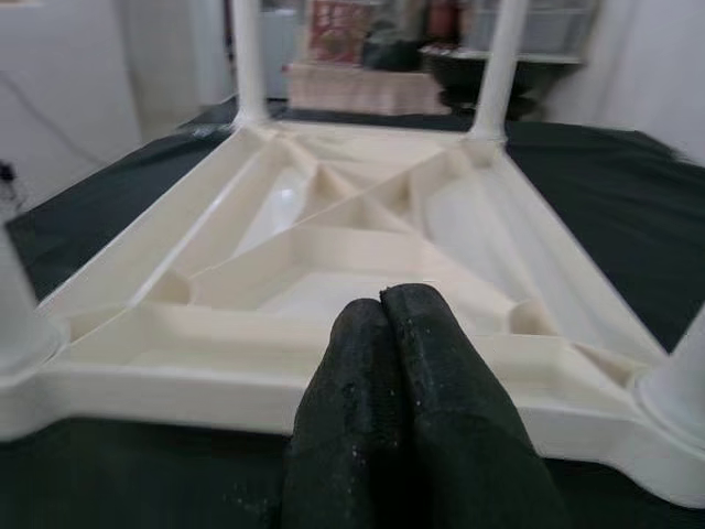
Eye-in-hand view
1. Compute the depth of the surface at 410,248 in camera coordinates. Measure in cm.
It's roughly 34.1 cm from the lens.
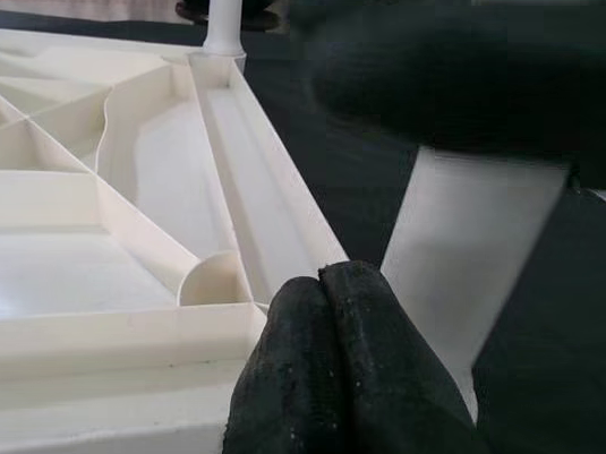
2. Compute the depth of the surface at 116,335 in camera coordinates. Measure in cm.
It's roughly 14.3 cm from the lens.
